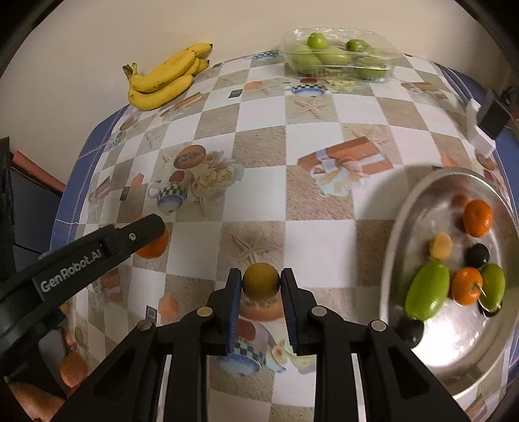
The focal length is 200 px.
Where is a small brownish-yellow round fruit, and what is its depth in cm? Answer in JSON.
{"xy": [260, 283], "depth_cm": 12.0}
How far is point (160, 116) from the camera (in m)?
0.321
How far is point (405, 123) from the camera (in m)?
0.181
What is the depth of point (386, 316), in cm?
11.1
